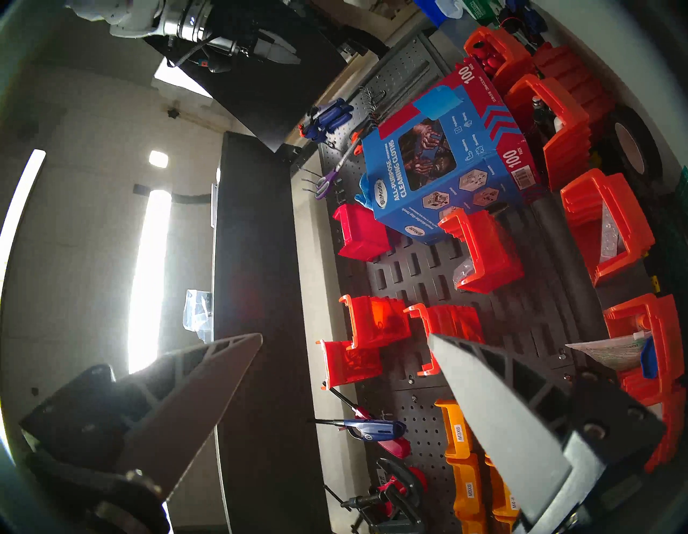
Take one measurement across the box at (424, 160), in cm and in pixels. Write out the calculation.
True size ≈ 23.1 cm
Endpoints: (369, 184), (515, 123)
Size in the image = √((515 − 369)² + (184 − 123)²) = 158 px
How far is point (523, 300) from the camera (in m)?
0.42
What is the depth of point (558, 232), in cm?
38.9
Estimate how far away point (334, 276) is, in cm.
97.6
